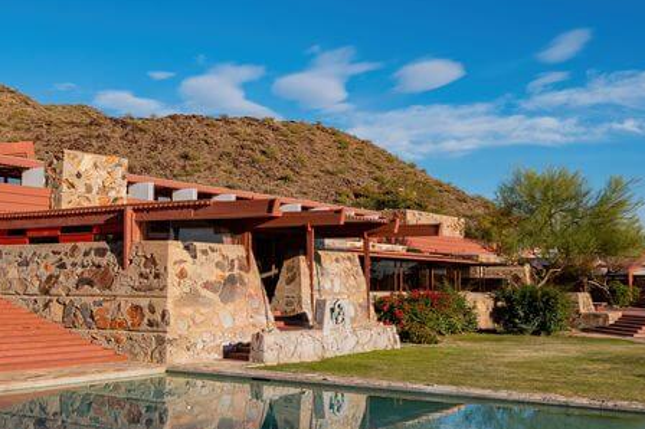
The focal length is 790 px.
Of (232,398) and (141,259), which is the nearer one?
(232,398)

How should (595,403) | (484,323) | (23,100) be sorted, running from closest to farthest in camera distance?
1. (595,403)
2. (484,323)
3. (23,100)

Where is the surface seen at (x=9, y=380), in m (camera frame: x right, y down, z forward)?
(-5.55, 2.95, 14.05)

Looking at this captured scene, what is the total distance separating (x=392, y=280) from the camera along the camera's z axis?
3175 cm

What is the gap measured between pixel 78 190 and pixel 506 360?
1521cm

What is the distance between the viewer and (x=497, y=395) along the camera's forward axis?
1299cm

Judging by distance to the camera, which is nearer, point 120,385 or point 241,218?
point 120,385

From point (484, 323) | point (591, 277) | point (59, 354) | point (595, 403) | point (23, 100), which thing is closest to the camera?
point (595, 403)

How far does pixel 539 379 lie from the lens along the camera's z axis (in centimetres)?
1492

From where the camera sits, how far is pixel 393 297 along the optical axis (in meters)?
24.8

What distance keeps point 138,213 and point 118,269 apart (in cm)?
143

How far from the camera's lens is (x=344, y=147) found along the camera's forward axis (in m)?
70.8

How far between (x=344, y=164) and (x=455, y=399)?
53.9 metres

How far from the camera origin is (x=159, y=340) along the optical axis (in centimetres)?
1779

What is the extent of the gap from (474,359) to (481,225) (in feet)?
79.7

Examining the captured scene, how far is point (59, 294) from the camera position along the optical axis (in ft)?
64.6

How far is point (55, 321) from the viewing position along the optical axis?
64.1 feet

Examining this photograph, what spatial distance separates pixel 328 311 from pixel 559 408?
29.2 feet

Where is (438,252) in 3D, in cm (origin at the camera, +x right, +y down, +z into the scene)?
(481, 159, 3245)

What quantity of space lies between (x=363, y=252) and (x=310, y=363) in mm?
8082

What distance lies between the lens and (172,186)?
99.6 feet

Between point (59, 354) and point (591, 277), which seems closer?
point (59, 354)

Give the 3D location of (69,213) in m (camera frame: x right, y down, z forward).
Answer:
(-6.39, -0.01, 20.03)
